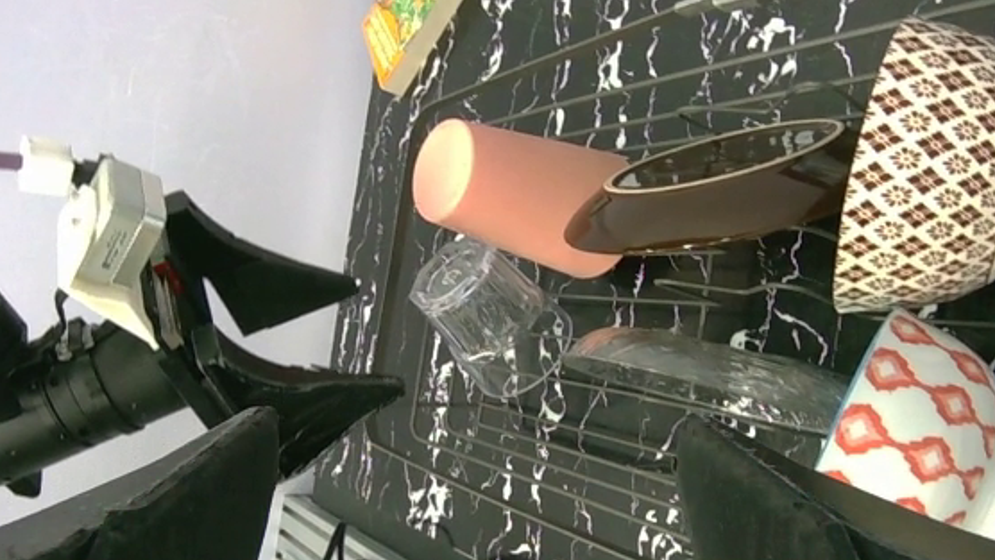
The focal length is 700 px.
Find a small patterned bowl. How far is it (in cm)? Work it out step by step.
Location: (945, 185)
Edge pixels: (938, 24), (938, 301)
Size in pixels = 301 - 24 = 277 px
Physical size ≈ 9.7 cm
Depth = focal length · physical size / size in pixels = 700 · 9.7 / 277 = 24.5 cm
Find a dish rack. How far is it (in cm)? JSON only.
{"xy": [571, 455], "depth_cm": 50.7}
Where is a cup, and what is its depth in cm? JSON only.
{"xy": [464, 294], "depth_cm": 44.8}
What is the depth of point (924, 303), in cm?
26.2
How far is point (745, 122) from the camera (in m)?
0.43
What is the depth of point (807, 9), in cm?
40.3
